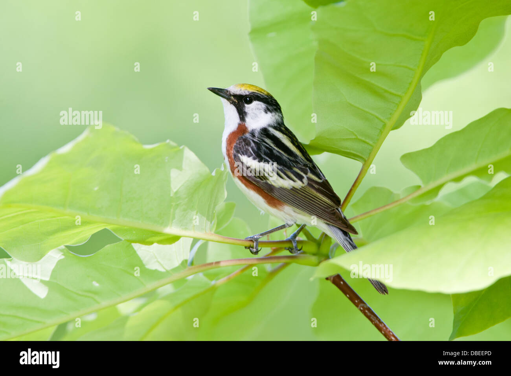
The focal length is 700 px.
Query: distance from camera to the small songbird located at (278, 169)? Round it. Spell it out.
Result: Twenty-nine centimetres
